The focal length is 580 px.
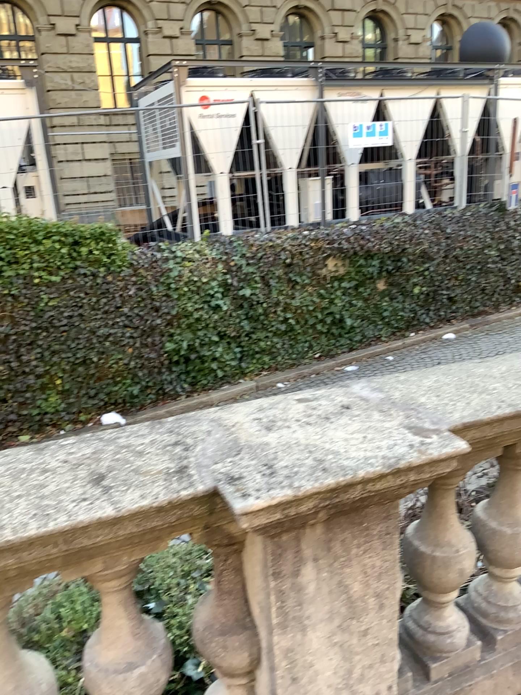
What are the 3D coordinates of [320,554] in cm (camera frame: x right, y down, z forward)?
(13, 46, 124)

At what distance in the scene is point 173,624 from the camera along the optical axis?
6.88 feet

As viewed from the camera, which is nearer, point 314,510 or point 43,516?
point 43,516

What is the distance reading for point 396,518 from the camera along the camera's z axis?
1.36 meters

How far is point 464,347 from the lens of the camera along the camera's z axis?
71.7 inches

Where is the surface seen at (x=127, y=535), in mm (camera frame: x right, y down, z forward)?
(-242, 357, 1056)

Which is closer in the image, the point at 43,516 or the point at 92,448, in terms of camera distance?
the point at 43,516

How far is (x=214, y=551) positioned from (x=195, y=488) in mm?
282

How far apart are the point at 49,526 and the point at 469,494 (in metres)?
1.35

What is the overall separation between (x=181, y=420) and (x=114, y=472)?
0.26 meters

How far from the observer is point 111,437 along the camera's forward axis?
123 cm

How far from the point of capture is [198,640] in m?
1.32

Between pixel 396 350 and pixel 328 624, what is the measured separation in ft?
2.67

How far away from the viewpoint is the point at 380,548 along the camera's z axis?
1.32 m

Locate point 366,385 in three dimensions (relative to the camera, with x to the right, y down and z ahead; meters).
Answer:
(0.28, 0.12, 1.48)

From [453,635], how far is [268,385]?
921 millimetres

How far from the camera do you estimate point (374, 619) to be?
53.5 inches

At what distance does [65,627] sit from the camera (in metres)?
2.24

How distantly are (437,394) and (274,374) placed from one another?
0.46 metres

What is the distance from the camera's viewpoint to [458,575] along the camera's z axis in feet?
5.50
